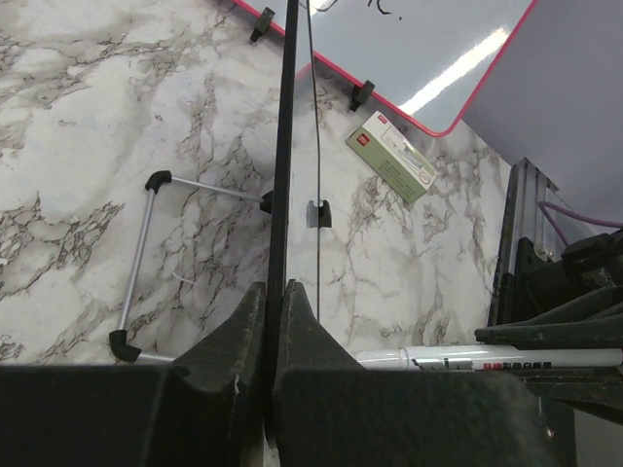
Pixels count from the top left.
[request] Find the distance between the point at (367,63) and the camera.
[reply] Measured from the camera, the point at (367,63) is 0.536 m away.
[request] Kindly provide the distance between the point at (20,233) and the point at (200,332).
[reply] Measured point to point, the point at (20,233) and the point at (200,332) are 0.139 m apart.
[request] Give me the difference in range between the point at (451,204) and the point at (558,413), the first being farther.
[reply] The range offset of the point at (451,204) beyond the point at (558,413) is 0.100 m.
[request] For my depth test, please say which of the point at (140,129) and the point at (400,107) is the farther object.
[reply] Between the point at (140,129) and the point at (400,107), the one lying at greater depth is the point at (400,107).
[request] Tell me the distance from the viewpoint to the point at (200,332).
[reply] The photo places the point at (200,332) at a depth of 0.309 m.
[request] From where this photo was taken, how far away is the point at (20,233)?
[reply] As far as I can tell, the point at (20,233) is 0.274 m from the camera.
